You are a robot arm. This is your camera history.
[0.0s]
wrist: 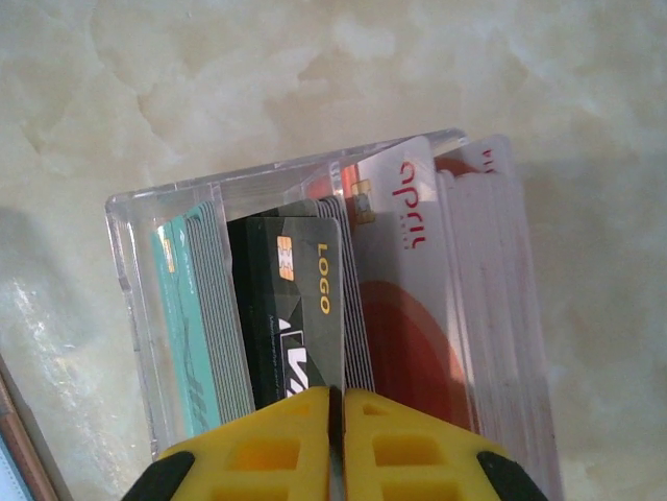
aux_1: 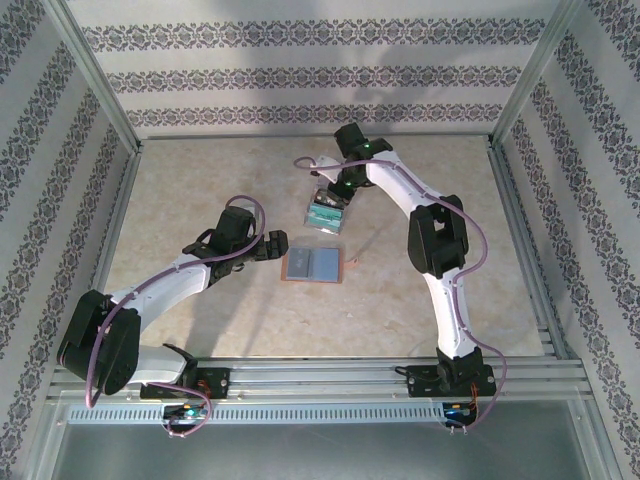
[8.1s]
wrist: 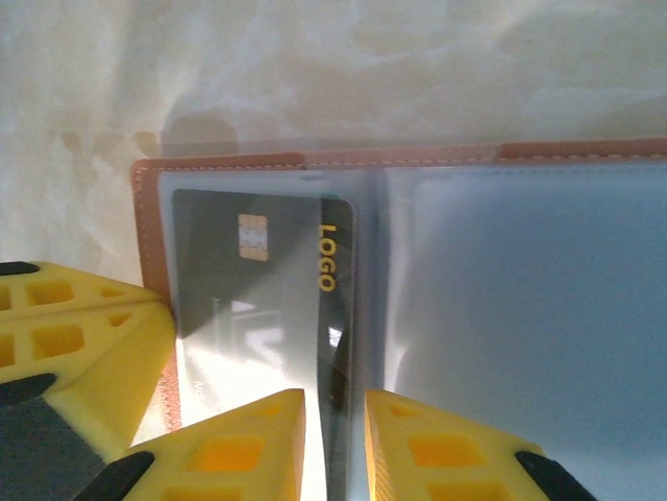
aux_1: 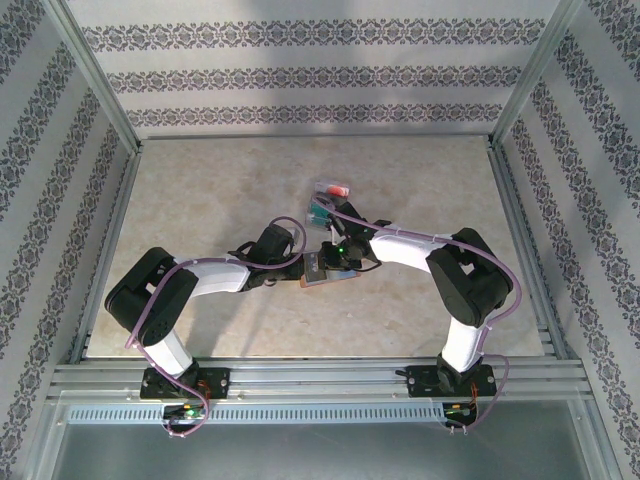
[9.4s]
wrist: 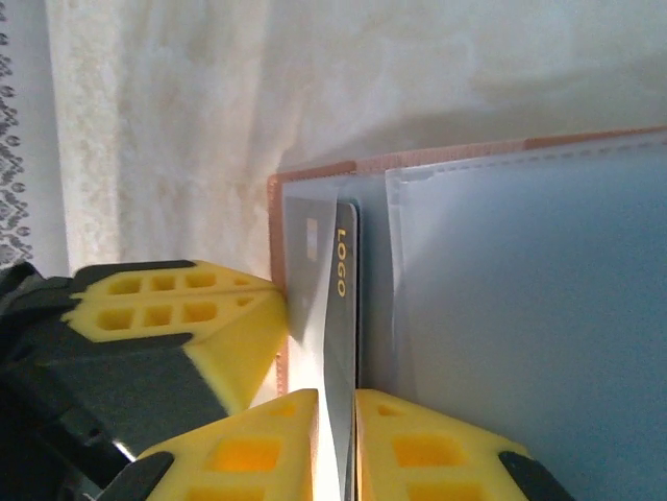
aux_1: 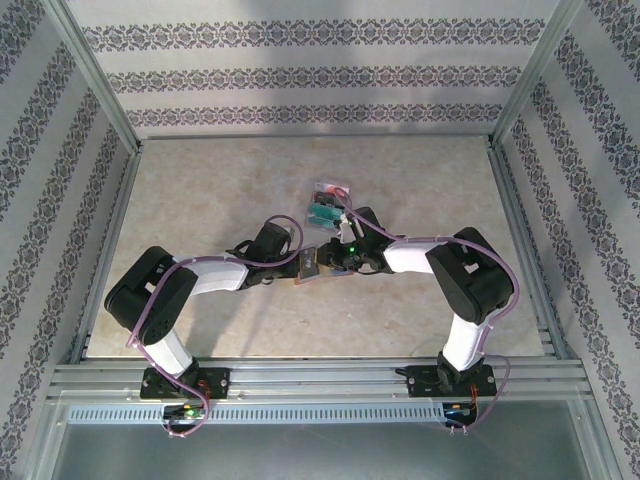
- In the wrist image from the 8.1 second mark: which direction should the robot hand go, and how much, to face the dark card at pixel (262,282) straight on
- left by 2.0 centimetres; up by 1.7 centimetres
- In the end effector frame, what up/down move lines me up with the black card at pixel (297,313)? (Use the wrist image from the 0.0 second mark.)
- up by 1.4 centimetres
